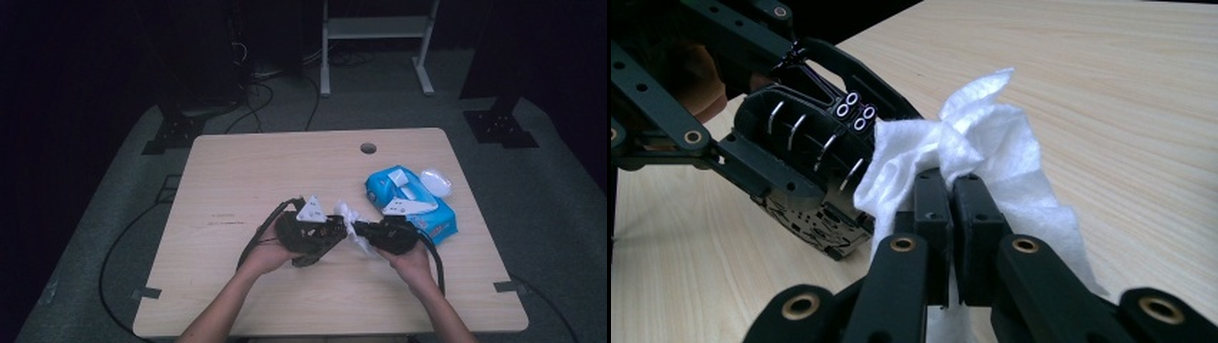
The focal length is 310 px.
- Guess how far the car near (804, 151) is from the lens.
- About 127 millimetres.
- Please report the distance between the lens and the spot at (852, 182).
- About 132 millimetres.
- In terms of distance from the camera, by what margin does the spot at (690, 323) exceed the wipe near (1011, 165)?
- About 86 millimetres.
- depth from camera for the spot at (900, 38)
- About 470 millimetres.
- Distance from camera to the spot at (851, 80): does it exceed 65 millimetres? Return a boolean.
- True
